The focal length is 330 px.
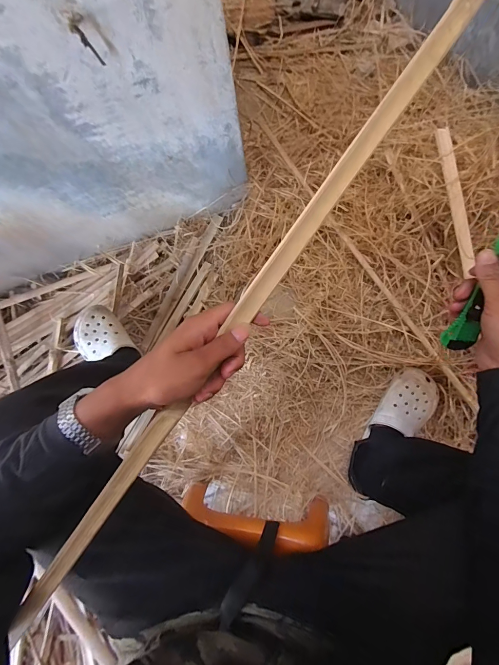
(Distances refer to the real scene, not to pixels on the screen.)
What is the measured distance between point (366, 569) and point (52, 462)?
0.433m

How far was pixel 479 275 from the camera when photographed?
0.320 meters

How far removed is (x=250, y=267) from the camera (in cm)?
81.5

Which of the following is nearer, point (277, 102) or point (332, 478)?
point (332, 478)

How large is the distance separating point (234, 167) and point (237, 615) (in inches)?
31.12

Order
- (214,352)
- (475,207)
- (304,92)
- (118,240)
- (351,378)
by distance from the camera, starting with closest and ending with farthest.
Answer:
1. (214,352)
2. (475,207)
3. (351,378)
4. (118,240)
5. (304,92)

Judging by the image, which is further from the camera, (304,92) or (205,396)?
(304,92)

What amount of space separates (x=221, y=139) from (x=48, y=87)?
0.976ft

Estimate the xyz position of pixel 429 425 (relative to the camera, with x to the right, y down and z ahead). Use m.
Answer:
(0.408, 0.205, 0.738)

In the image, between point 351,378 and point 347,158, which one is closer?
point 347,158

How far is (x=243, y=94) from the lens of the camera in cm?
100.9

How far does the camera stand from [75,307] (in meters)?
0.878

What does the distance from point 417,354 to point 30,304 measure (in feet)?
3.237

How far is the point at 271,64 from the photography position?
3.375 ft

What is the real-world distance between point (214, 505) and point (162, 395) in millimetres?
625

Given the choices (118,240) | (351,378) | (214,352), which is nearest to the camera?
(214,352)

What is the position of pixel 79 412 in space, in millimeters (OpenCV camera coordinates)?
(-146, 68, 301)

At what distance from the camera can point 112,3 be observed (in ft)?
1.281

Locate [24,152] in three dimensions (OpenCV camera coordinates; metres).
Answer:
(-0.374, -0.304, 0.551)

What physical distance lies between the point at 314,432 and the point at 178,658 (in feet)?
1.664

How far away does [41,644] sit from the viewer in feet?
2.512

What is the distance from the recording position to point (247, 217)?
79.8 cm

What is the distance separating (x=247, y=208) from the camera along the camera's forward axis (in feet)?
2.624
